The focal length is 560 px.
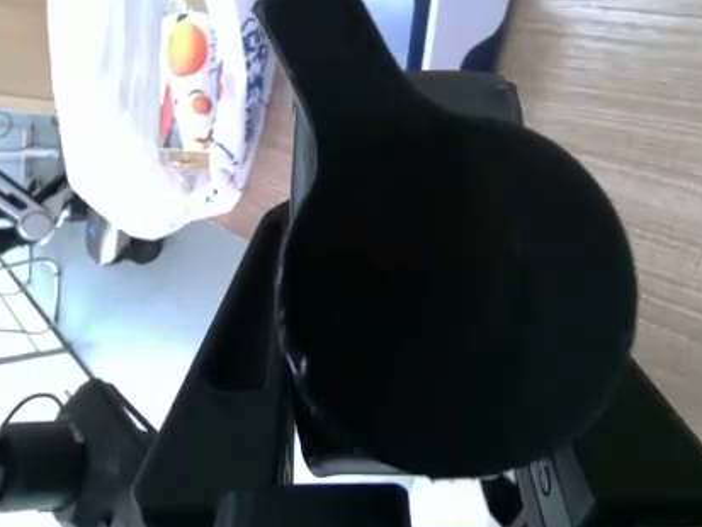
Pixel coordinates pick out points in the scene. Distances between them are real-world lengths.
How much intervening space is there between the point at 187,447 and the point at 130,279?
2.50m

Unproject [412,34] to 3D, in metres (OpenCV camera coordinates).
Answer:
(0.030, -0.114, 0.274)

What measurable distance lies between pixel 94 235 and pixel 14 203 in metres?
0.27

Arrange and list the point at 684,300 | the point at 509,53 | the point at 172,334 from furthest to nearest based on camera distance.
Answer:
1. the point at 172,334
2. the point at 509,53
3. the point at 684,300

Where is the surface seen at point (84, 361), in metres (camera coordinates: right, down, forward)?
(-1.338, 0.488, 2.764)

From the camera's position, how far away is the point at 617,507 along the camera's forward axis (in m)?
0.07

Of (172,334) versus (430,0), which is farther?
(172,334)

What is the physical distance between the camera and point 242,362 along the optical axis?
3.35 inches

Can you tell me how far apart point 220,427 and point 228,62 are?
38.0 cm

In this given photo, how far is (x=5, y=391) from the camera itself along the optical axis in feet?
8.62

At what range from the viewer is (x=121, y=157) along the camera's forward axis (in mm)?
503

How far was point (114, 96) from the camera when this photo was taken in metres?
0.50

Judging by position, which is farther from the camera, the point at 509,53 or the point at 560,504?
the point at 509,53

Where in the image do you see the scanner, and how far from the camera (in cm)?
(451, 5), 26.2 cm

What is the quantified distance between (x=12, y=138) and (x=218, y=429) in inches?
125.16

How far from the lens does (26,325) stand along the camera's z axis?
303.1 centimetres

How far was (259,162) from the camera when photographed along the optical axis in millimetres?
477

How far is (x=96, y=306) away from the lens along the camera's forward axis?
2.67m
